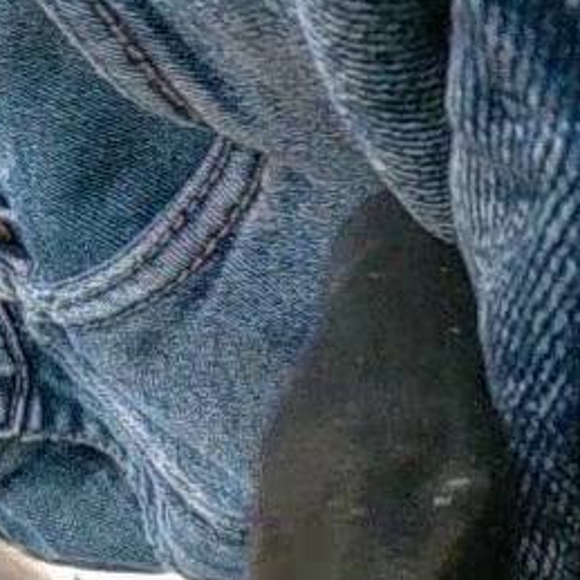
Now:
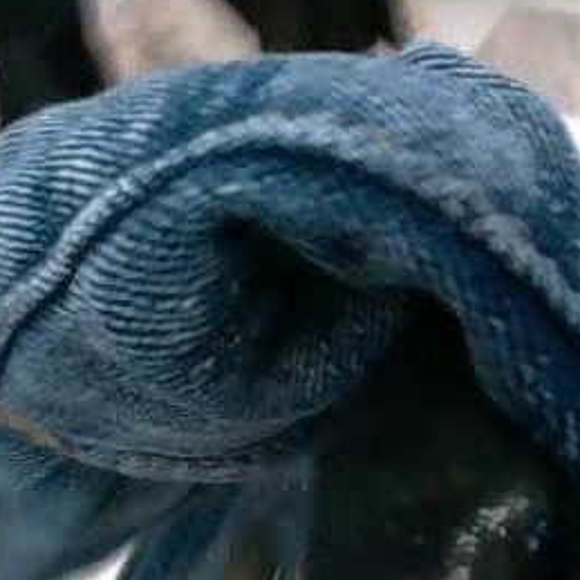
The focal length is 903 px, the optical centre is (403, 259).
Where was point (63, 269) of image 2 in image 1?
moved
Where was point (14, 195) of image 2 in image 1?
moved
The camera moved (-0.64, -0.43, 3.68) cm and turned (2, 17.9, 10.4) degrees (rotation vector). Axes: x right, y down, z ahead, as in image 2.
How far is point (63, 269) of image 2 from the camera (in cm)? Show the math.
Match in image 1: it moved, so can't triangulate
Estimated depth ≈ 6.6 cm
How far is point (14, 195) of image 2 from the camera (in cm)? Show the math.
Match in image 1: it moved, so can't triangulate
Estimated depth ≈ 7.0 cm
